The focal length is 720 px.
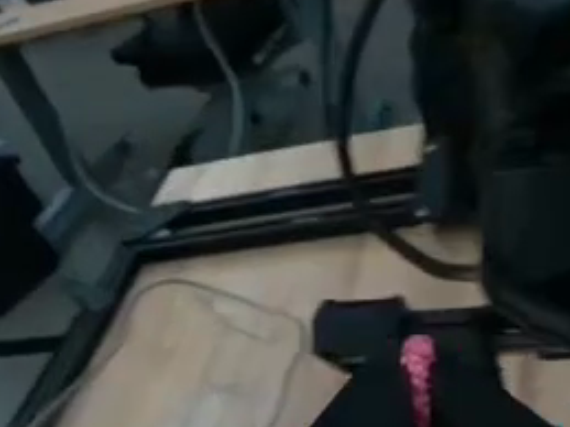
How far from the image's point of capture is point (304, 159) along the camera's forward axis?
826 mm

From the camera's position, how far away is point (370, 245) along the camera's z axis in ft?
2.18

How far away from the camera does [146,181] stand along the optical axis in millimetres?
2897

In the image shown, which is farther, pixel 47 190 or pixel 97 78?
pixel 97 78

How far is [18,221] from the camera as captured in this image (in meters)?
2.49

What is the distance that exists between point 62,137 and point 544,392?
8.396 ft

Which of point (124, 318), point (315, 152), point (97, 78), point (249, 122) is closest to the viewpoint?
point (124, 318)

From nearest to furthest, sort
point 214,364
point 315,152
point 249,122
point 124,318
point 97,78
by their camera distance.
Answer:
point 214,364, point 124,318, point 315,152, point 249,122, point 97,78

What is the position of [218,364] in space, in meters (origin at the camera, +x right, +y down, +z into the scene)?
(-0.055, 0.128, 0.605)

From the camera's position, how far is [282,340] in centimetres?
60.2

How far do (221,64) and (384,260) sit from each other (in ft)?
6.36

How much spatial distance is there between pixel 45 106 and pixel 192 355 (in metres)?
2.28

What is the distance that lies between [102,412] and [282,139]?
214.6 cm

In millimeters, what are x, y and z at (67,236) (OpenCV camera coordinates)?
(-808, 91, 2760)

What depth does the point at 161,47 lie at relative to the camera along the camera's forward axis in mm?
2545

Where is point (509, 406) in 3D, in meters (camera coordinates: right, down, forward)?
(0.026, 0.022, 0.079)

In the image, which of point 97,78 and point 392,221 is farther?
point 97,78

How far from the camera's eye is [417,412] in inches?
3.25

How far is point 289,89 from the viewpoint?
302.4cm

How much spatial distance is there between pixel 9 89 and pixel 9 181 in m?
0.39

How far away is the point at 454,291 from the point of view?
22.63 inches

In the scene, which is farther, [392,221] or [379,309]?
[392,221]

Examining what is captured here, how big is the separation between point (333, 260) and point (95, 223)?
224.7 cm
